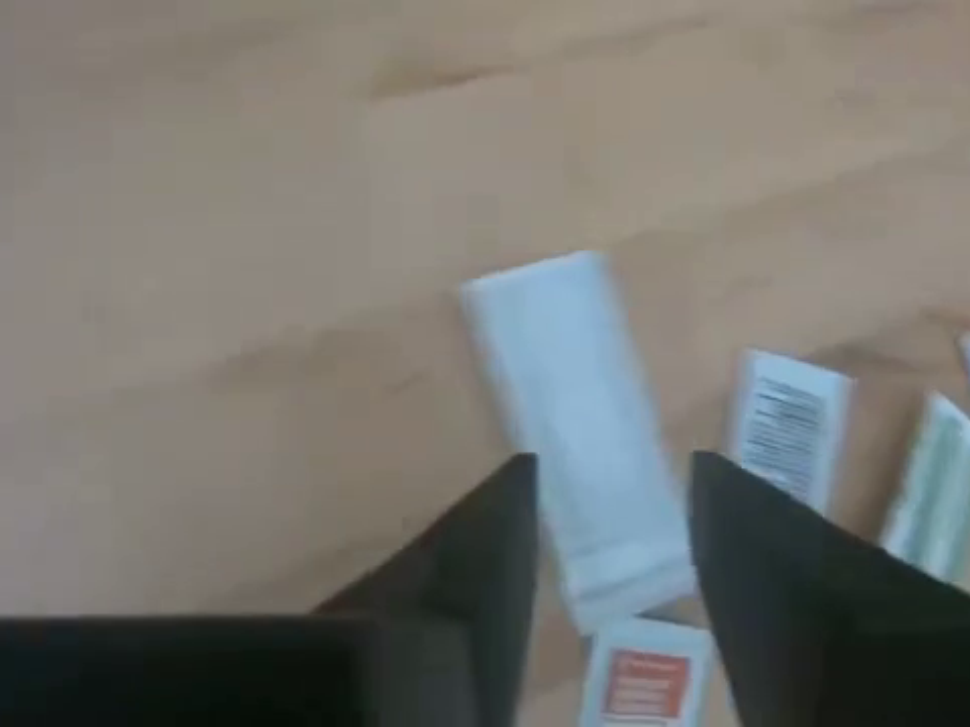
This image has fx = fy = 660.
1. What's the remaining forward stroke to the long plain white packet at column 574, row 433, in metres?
0.044 metres.
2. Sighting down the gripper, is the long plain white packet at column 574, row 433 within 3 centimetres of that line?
Yes.
